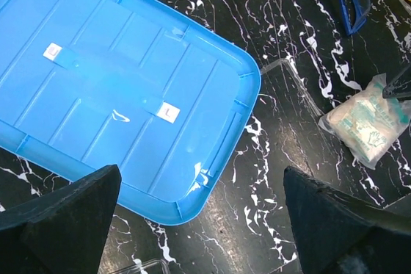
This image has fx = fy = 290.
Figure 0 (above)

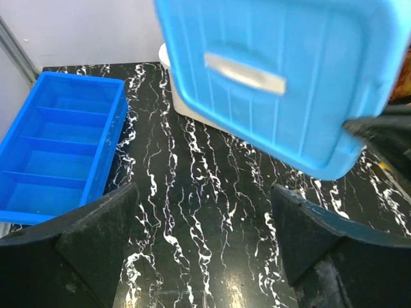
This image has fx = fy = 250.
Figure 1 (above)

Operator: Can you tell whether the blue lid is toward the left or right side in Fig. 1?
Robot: right
